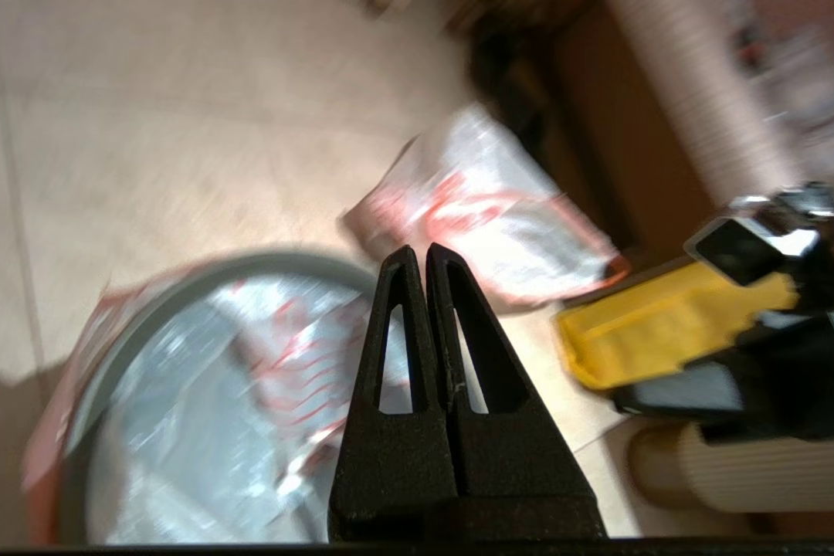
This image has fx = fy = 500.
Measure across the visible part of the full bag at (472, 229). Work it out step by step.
Actual size ≈ 36.3 cm
Opposite edges: (401, 152), (542, 305)
Size in the image = √((542 - 401)² + (305 - 152)²) = 208 px
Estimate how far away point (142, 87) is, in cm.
66.7
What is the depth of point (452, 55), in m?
1.201
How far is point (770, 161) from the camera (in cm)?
67.3
